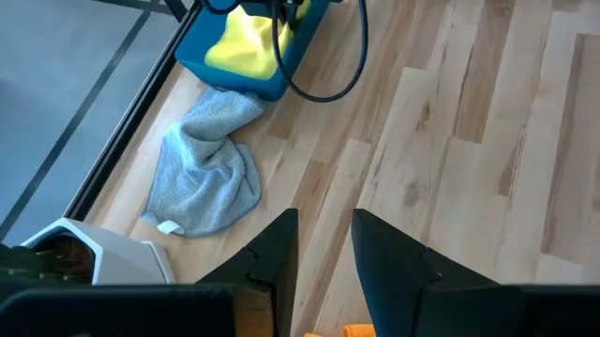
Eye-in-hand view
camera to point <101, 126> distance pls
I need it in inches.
65.9 inches
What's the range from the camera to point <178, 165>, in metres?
0.484 metres
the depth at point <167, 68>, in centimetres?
56.6 centimetres
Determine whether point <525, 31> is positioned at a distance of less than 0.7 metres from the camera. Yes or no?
Yes
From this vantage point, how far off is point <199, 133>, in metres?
0.447 metres
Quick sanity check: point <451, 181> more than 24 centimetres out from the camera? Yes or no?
Yes
